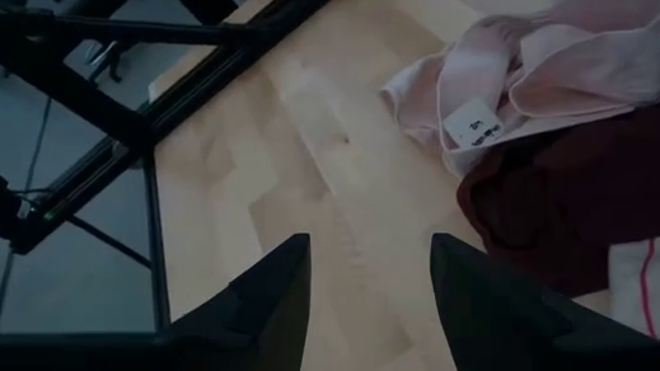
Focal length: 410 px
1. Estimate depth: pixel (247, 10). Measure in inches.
26.3 inches
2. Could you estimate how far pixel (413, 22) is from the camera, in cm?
44.6 centimeters
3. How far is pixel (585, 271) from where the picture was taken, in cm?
23.9 centimeters
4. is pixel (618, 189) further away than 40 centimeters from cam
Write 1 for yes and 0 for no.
0
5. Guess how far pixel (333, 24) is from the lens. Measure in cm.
52.5 centimeters
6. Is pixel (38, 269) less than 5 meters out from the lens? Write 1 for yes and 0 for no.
1
